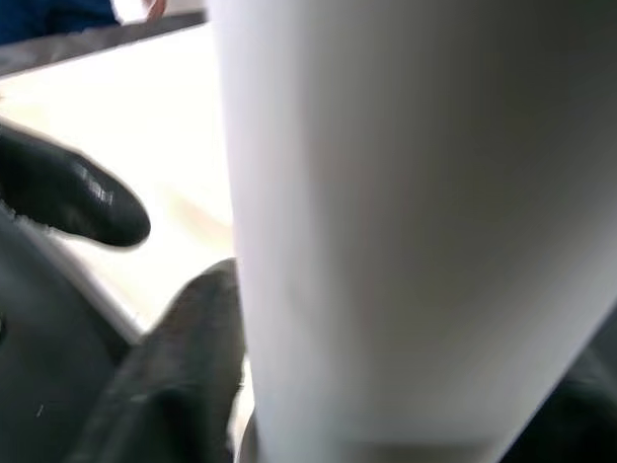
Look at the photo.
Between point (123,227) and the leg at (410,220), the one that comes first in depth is the leg at (410,220).
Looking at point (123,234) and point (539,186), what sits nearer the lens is point (539,186).
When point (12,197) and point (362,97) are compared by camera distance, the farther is point (12,197).
